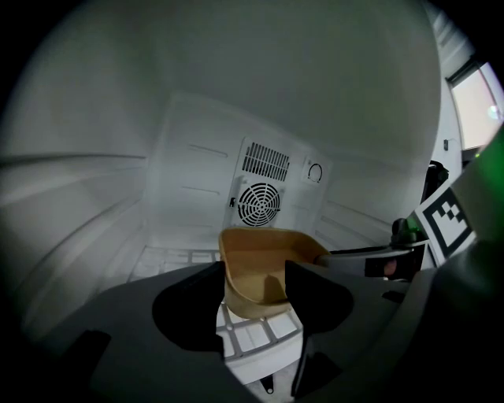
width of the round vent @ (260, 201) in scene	7.6 cm
